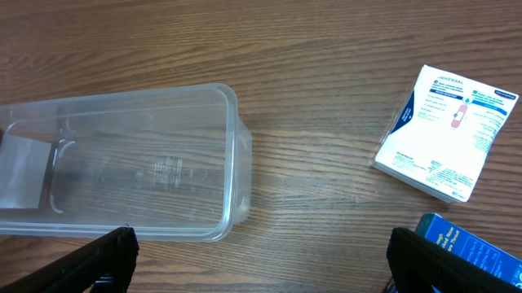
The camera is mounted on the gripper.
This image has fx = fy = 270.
Distance from the claw tips to the container near (131, 159) is estimated at 0.31m.
To center on the blue box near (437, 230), the arm must translate right.
From the look of it, the blue box is 0.23m from the camera.
